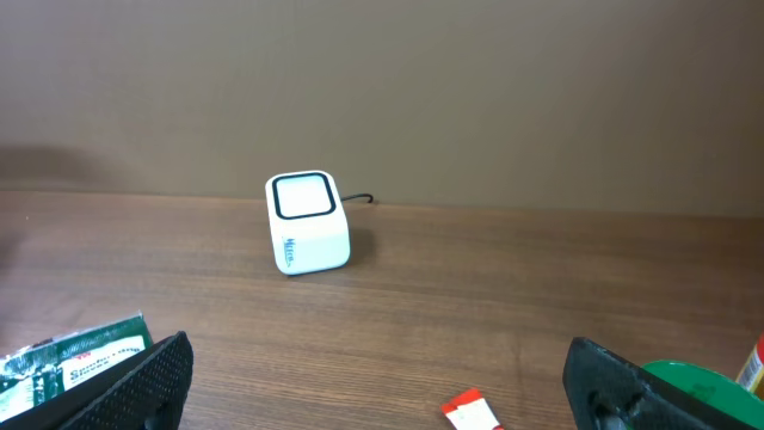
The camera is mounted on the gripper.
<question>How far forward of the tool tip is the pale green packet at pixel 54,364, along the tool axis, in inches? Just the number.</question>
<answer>6.6</answer>
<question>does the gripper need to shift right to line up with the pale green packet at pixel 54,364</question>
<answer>no</answer>
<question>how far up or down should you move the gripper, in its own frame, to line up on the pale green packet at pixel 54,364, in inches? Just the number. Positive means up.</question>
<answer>-7.0</answer>
